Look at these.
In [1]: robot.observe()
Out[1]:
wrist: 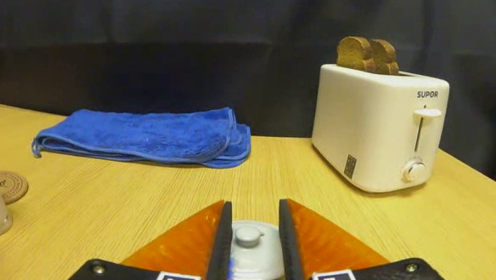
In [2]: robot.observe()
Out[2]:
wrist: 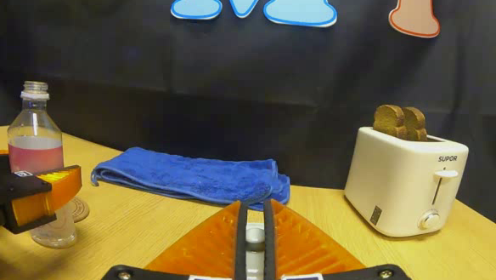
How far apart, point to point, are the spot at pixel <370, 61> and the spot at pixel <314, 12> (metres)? ~0.167m
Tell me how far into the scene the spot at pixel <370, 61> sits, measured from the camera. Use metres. ~0.507m
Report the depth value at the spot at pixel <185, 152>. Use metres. ~0.596m
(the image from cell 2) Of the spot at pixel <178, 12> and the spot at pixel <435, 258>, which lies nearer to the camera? The spot at pixel <435, 258>
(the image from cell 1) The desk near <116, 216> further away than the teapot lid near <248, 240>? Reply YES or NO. YES
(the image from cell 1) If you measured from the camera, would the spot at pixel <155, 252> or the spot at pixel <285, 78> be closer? The spot at pixel <155, 252>
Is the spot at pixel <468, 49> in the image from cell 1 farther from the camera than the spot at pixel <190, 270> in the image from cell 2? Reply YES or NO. YES
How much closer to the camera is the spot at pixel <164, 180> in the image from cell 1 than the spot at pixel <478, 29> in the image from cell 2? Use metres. 0.104m
